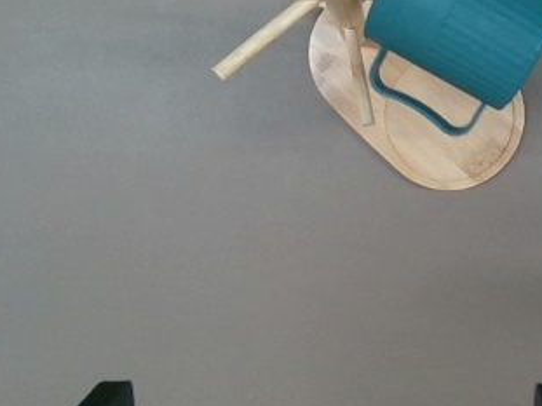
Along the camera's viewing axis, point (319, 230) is 64.4 centimeters out.
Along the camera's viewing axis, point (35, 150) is 67.9 centimeters out.
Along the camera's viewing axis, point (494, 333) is 62.9 centimeters out.
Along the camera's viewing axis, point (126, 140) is 66.4 centimeters out.
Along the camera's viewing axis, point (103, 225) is 67.7 centimeters out.
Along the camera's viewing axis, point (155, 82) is 65.4 centimeters out.
